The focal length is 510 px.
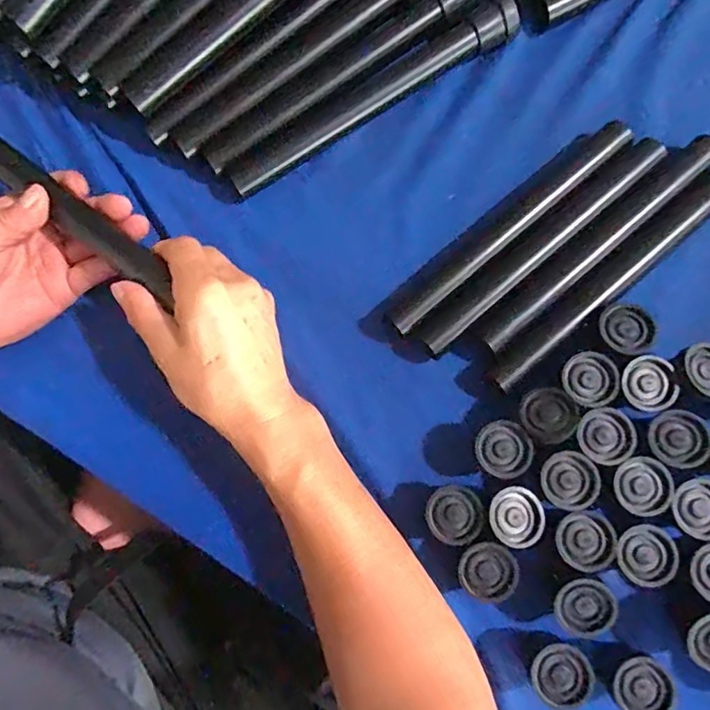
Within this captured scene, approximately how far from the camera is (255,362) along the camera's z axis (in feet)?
0.991

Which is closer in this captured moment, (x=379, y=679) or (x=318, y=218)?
(x=379, y=679)

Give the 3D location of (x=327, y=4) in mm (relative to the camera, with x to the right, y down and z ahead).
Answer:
(-21, -271, 392)

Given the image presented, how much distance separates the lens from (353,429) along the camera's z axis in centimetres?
35.9

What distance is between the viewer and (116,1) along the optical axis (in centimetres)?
37.9

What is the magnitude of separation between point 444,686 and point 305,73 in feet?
1.367

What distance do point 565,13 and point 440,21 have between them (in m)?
0.100

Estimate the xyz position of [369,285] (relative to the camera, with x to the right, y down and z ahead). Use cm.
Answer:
(1.1, -5.2, 37.9)

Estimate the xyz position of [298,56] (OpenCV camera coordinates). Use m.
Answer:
(-0.043, -0.230, 0.391)

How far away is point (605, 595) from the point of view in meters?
0.298

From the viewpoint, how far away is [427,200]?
0.387m

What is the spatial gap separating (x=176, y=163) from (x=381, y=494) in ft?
0.969

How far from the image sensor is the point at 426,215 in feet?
1.263

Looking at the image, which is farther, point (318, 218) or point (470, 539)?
point (318, 218)

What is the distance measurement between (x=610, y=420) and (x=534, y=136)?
0.221 m

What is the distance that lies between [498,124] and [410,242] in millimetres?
116

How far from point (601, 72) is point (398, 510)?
369mm

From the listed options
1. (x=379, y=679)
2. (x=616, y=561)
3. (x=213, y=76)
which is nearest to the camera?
(x=379, y=679)

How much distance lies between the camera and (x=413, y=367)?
0.361 metres

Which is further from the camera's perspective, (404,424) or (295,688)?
(295,688)

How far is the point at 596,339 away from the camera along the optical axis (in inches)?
13.29

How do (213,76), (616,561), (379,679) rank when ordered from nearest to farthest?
1. (379,679)
2. (616,561)
3. (213,76)

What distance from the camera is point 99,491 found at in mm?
505
